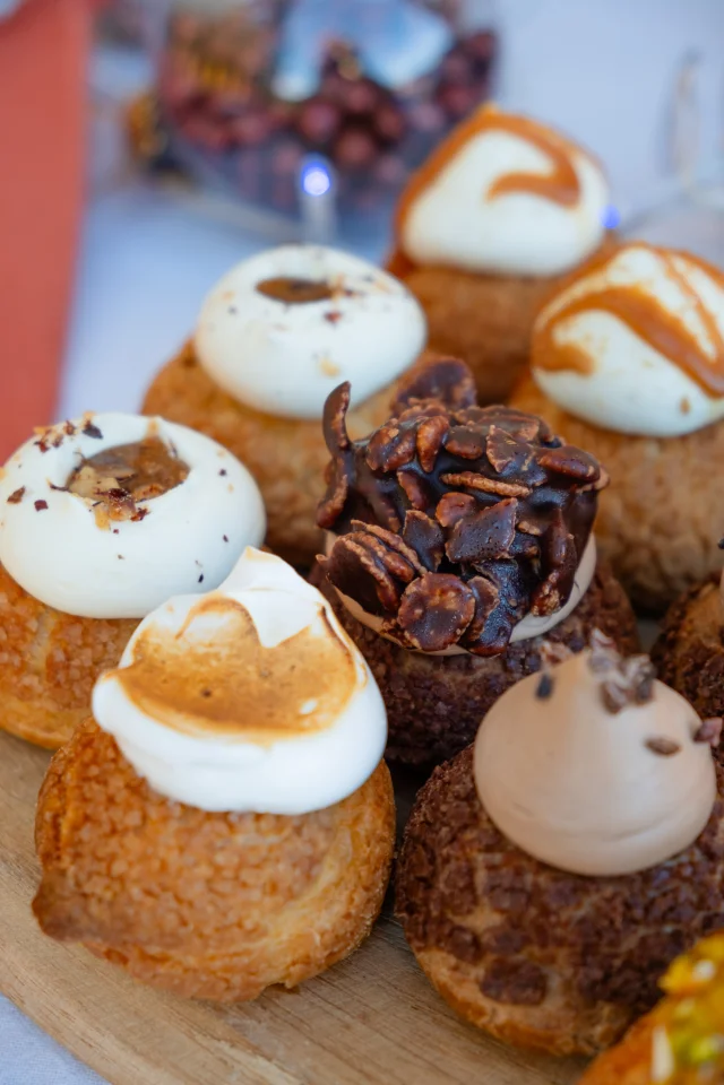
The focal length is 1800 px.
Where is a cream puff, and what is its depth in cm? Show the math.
Position in the image: (223, 796)
Edges: (169, 989), (287, 565)
Size in pixels = √((287 - 169)² + (989 - 565)²) = 440 px
Physical size ≈ 7.1 cm
Distance = focal length × physical size / size in pixels = 1800 × 7.1 / 440 = 29.0 cm
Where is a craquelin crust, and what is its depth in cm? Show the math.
Position in the image: (206, 876)
Edges: (36, 845), (379, 906)
Size in pixels = √((379 - 36)² + (906 - 845)²) = 348 px
Physical size ≈ 5.6 cm
Distance = focal length × physical size / size in pixels = 1800 × 5.6 / 348 = 29.0 cm
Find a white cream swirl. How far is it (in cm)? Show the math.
Position in the image: (247, 697)
Edges: (104, 675), (385, 720)
Size in pixels = √((385 - 104)² + (720 - 675)²) = 285 px
Physical size ≈ 4.6 cm
Distance = focal length × physical size / size in pixels = 1800 × 4.6 / 285 = 29.1 cm
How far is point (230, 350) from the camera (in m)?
0.37
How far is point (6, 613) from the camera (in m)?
0.34
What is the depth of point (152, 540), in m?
0.33
